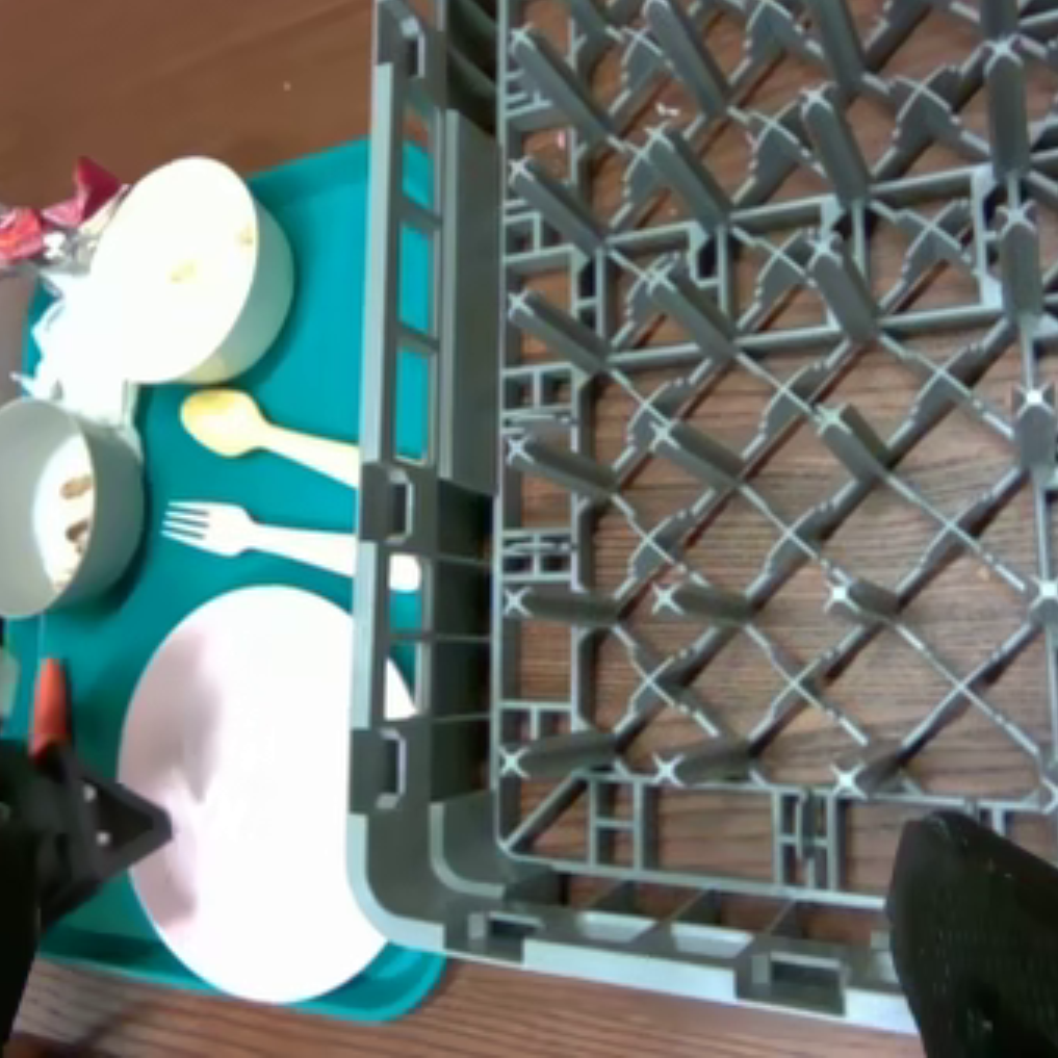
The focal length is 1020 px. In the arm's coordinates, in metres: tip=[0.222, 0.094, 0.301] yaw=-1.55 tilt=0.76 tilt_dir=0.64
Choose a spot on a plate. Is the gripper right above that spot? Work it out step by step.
Plate: pixel (232, 756)
Spot straight below the gripper: (876, 720)
Offset right in the image: about -0.299 m
Offset up in the image: about -0.027 m
Image right, in the arm's axes = (cos(yaw), sin(yaw)) = (cos(-1.55), sin(-1.55)) = (0.021, -1.000)
Image up, in the arm's axes = (-sin(yaw), cos(yaw)) = (1.000, 0.021)
Move = offset right * image right + offset up * image up = -0.299 * (0.021, -1.000) + (-0.027) * (1.000, 0.021) = (-0.033, 0.298) m
New position = tip + move = (0.222, 0.094) + (-0.033, 0.298) = (0.189, 0.392) m
Length of the move = sqrt((-0.033)^2 + 0.298^2) = 0.300 m
Lined up (within 0.02 m)? 0.300 >= 0.02, so no
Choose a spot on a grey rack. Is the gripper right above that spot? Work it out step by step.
Grey rack: pixel (669, 248)
Spot straight below the gripper: (876, 720)
Offset right in the image: about -0.069 m
Offset up in the image: about 0.189 m
Image right, in the arm's axes = (cos(yaw), sin(yaw)) = (cos(-1.55), sin(-1.55)) = (0.021, -1.000)
Image up, in the arm's axes = (-sin(yaw), cos(yaw)) = (1.000, 0.021)
Move = offset right * image right + offset up * image up = -0.069 * (0.021, -1.000) + 0.189 * (1.000, 0.021) = (0.188, 0.073) m
New position = tip + move = (0.222, 0.094) + (0.188, 0.073) = (0.410, 0.167) m
Length of the move = sqrt(0.188^2 + 0.073^2) = 0.202 m
Lined up (within 0.02 m)? 0.202 >= 0.02, so no
